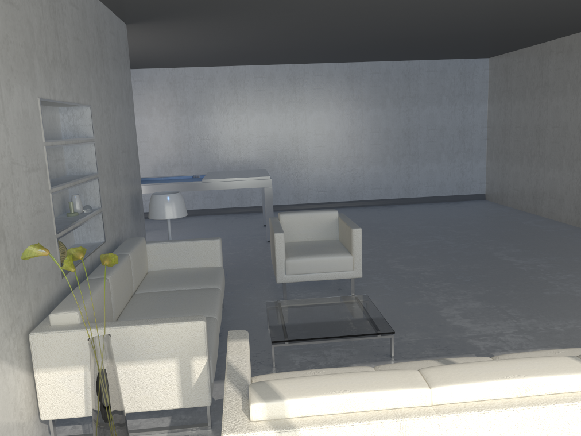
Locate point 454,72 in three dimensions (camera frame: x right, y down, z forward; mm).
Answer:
(2859, -2534, 8877)

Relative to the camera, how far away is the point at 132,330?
7.77ft

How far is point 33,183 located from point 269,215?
415 cm

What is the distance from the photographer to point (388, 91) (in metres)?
8.82

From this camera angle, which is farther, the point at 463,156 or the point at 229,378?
the point at 463,156

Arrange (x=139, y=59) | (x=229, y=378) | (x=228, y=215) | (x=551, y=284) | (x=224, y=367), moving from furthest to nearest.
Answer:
1. (x=228, y=215)
2. (x=139, y=59)
3. (x=551, y=284)
4. (x=224, y=367)
5. (x=229, y=378)

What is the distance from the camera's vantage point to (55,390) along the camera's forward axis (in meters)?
2.38

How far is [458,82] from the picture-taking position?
8.91 metres

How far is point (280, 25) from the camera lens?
17.3 ft

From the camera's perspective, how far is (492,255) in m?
5.55

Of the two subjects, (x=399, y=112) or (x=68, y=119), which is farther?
(x=399, y=112)

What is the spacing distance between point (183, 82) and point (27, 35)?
19.9ft

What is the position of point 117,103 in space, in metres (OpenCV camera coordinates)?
(-1.49, -0.98, 4.37)

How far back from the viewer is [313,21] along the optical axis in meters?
5.13

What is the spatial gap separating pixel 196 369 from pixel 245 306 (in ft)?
6.07

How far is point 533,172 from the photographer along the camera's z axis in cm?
773

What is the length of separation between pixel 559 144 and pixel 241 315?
5.39 metres

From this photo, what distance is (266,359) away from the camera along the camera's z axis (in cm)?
328

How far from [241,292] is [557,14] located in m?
4.31

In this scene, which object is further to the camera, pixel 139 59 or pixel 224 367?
pixel 139 59

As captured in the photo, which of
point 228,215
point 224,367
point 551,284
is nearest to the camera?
point 224,367

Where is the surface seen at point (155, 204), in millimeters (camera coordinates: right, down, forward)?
(-1188, -121, 4476)

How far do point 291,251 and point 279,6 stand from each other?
7.01 feet
